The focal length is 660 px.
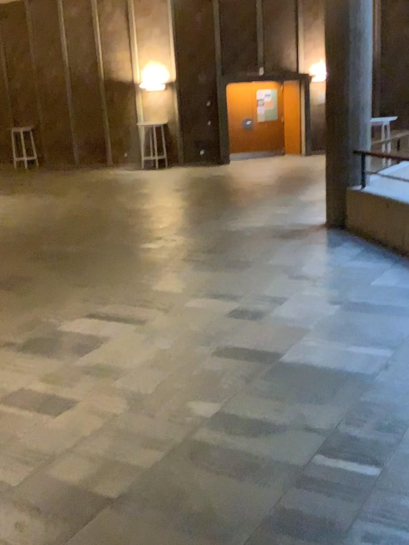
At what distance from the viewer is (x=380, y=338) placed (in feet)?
14.2

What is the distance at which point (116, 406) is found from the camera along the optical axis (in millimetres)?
3557

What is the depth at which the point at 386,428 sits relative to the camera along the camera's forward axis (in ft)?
10.3

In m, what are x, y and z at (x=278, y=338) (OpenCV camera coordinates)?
(0.49, 0.44, 4.43)

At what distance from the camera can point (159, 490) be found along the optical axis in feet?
9.07

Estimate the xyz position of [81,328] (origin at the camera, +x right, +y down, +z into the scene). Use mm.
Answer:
(-888, 411, 4804)

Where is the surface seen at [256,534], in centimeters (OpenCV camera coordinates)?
(19, 97, 246)

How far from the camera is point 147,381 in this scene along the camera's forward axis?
385 centimetres

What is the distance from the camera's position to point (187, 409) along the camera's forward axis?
11.4 ft

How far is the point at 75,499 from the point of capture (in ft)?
8.98

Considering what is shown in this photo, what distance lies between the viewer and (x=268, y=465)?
2895 mm

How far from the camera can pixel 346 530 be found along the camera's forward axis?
2437mm
